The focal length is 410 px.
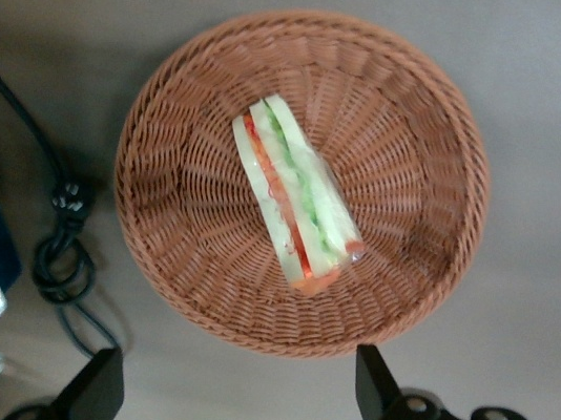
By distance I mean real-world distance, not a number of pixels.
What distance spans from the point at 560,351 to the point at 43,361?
0.57m

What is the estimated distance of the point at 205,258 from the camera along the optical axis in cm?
39.1

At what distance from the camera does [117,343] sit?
0.45m

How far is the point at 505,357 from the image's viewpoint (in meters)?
0.42

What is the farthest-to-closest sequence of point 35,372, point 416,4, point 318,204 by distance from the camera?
point 35,372 → point 416,4 → point 318,204

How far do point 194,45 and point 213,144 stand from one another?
0.291ft

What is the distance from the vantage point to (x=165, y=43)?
1.092 feet

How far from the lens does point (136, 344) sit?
463 mm

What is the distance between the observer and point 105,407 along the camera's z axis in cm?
13.5

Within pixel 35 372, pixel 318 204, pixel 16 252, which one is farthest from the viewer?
pixel 35 372

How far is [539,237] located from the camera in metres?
0.37

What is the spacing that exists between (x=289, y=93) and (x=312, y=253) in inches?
5.53

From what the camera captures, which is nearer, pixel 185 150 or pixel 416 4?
pixel 416 4

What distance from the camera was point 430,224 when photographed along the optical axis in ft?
1.14

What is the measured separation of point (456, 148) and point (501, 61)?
3.44 inches

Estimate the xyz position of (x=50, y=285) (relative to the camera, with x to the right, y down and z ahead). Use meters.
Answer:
(-0.225, 0.074, 0.409)

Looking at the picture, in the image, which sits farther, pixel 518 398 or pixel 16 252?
pixel 518 398

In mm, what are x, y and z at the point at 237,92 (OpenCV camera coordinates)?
(-34, -95, 331)

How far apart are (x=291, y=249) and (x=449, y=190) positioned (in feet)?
0.48

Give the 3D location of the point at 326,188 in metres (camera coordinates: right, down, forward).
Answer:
(0.031, -0.015, 0.273)

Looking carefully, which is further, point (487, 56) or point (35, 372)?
point (35, 372)

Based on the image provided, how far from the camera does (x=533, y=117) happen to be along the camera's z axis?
328mm

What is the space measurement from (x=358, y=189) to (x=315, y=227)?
10.1 cm
